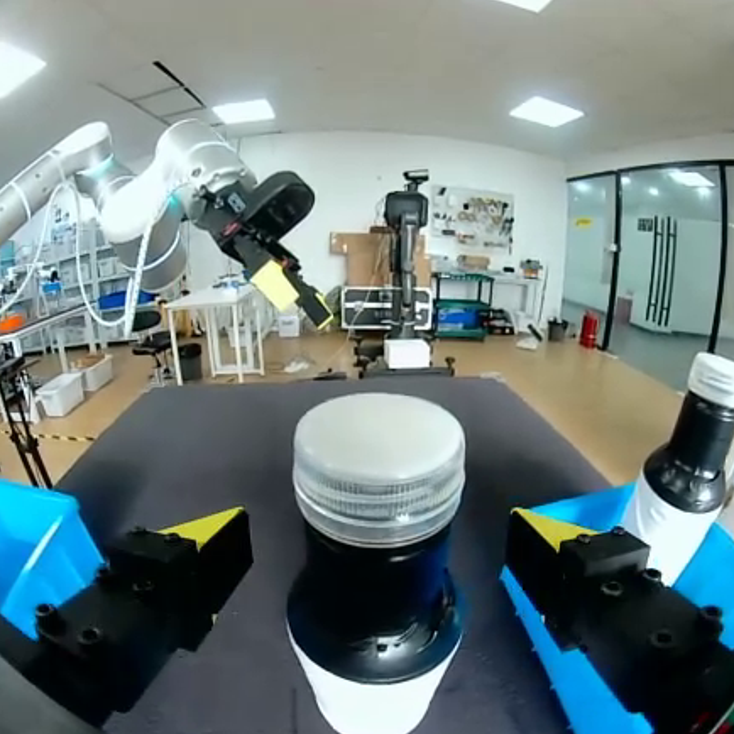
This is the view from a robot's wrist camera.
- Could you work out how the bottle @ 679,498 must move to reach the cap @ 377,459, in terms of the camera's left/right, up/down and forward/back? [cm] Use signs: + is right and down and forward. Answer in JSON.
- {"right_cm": -16, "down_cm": -4, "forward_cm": -7}
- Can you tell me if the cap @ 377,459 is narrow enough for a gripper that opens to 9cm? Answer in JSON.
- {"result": true}
